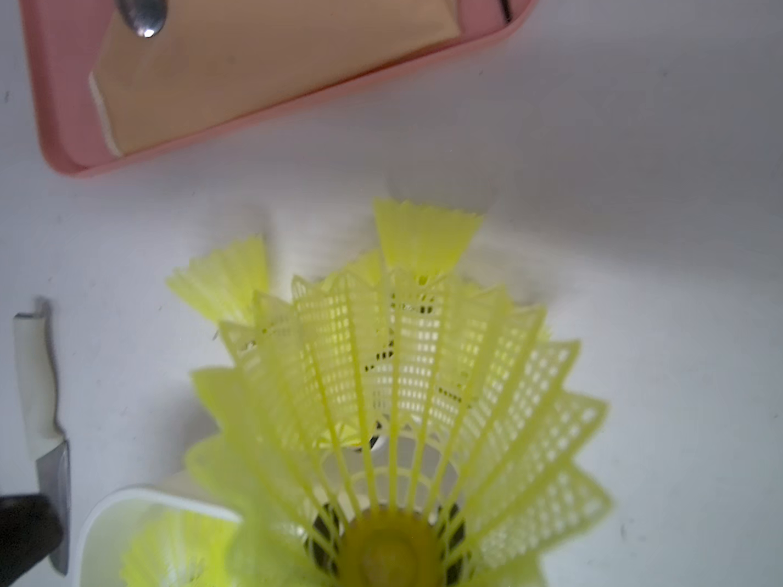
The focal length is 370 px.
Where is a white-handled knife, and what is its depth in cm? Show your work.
Location: (36, 377)
Opposite edges: (27, 313), (66, 571)
Span in the image = √((66 − 27)² + (571 − 313)²) = 261 px
True span ≈ 19.7 cm
Depth = focal length × true span ÷ span in the image = 370 × 19.7 ÷ 261 = 27.9 cm
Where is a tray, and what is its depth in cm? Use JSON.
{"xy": [65, 14], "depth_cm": 28.7}
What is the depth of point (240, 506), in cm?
7.3
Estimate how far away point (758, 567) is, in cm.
21.0
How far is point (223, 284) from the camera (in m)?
0.246
